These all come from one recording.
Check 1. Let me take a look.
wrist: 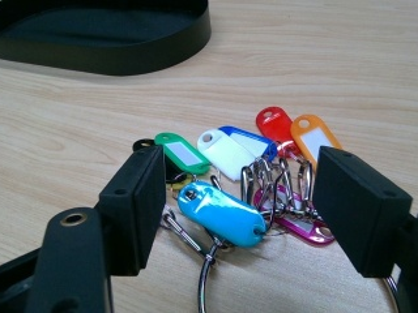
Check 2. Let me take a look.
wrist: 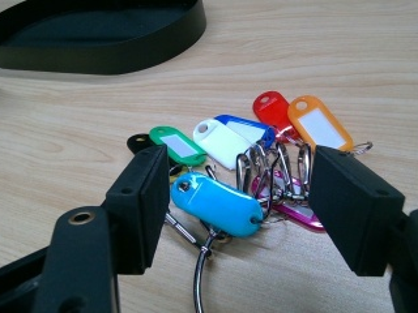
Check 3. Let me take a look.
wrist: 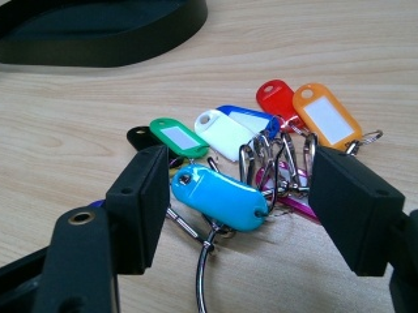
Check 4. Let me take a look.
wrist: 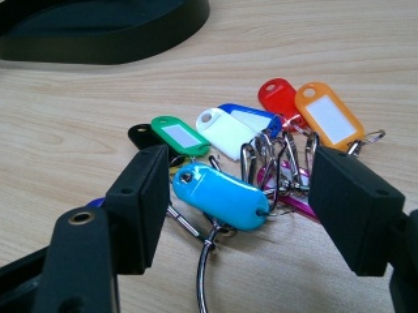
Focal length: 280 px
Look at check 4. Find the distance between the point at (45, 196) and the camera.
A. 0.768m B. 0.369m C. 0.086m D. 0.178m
D.
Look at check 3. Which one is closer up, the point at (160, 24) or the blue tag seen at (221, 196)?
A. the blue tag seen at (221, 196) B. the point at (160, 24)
A.
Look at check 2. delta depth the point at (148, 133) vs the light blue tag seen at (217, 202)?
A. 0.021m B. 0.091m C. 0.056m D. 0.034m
C.
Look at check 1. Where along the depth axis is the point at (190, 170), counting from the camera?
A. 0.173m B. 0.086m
A.
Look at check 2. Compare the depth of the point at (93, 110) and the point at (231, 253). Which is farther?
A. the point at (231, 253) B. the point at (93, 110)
B.
